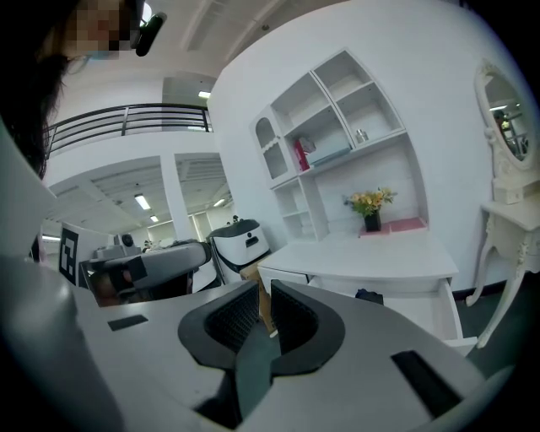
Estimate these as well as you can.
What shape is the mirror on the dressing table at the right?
Oval
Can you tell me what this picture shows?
A wide-angle view past a dark gripper shows a white desk with an open drawer and shelves above it, a white dressing table to the right, and a bright indoor space with a railed upper level to the left.
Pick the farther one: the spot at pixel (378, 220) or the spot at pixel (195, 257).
the spot at pixel (378, 220)
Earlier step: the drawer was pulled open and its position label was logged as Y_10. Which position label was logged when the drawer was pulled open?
Y_10
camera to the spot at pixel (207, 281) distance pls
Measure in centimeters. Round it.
94 cm
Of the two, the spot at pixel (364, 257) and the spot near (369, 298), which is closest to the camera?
the spot near (369, 298)
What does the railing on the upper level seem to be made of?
Dark metal
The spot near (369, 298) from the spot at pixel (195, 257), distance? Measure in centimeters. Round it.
52 cm
